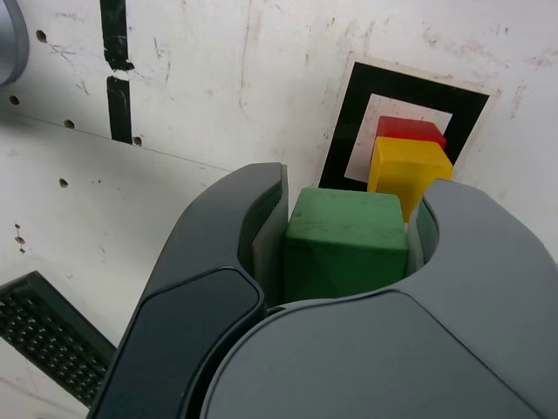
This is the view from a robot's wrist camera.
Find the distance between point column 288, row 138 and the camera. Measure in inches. 11.0 inches
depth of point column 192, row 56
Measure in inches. 10.2 inches
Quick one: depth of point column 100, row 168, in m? 0.326 meters
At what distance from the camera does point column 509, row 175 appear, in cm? 26.3 centimeters
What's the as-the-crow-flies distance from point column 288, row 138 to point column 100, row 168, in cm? 18.6 centimeters
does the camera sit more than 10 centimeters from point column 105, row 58 yes
